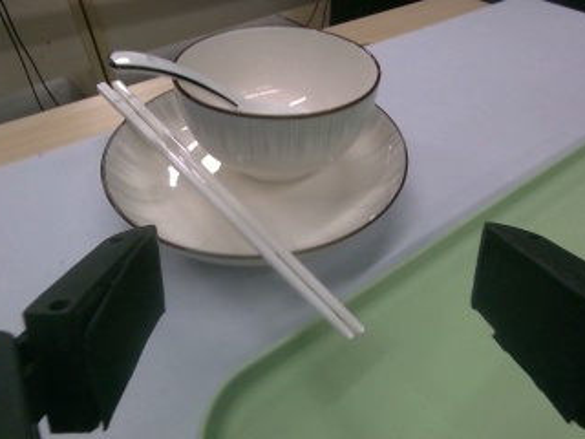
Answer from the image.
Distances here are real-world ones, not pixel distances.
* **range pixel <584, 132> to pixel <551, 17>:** 24.1 cm.
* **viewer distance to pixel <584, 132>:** 30.9 cm.
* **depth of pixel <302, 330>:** 17.4 cm.
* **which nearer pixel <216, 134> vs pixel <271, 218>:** Pixel <216, 134>.
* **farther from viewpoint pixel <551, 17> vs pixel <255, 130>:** Pixel <551, 17>.
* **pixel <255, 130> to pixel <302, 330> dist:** 9.4 cm.
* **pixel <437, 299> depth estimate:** 19.7 cm.
